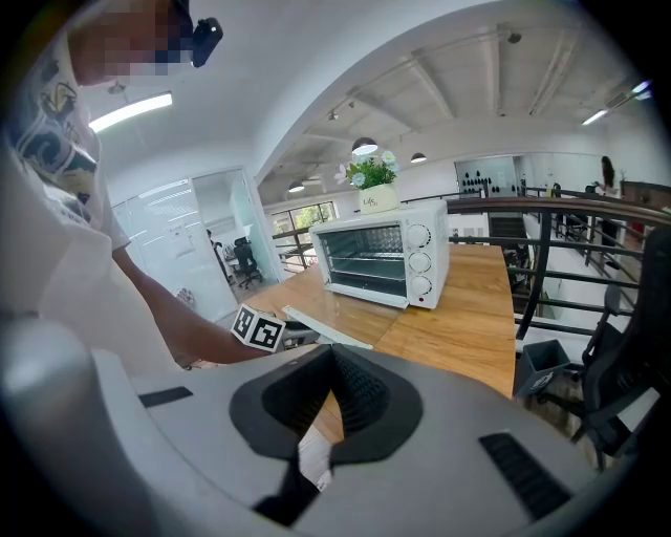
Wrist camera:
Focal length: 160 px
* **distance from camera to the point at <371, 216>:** 41 cm
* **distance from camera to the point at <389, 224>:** 36 cm
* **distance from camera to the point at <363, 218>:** 42 cm
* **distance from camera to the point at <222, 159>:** 210 cm
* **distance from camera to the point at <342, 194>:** 641 cm
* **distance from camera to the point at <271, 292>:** 82 cm
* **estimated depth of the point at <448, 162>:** 391 cm
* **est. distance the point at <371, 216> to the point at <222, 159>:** 318 cm
